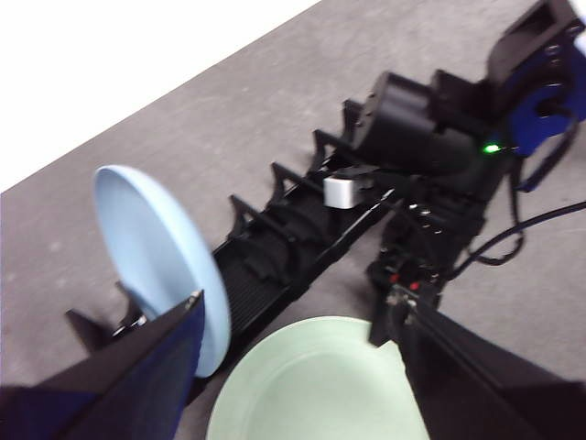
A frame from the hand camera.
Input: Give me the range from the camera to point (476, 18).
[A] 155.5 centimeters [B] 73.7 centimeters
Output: B
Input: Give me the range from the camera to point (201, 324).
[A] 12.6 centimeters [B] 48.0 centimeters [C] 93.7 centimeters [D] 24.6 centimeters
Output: A
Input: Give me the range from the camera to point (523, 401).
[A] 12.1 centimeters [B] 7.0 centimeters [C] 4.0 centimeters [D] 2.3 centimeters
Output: B
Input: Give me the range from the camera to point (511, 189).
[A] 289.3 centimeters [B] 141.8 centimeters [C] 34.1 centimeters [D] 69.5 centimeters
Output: C
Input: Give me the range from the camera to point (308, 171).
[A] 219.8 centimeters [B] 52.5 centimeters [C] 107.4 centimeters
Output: B
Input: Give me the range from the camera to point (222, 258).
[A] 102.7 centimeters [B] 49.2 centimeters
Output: B
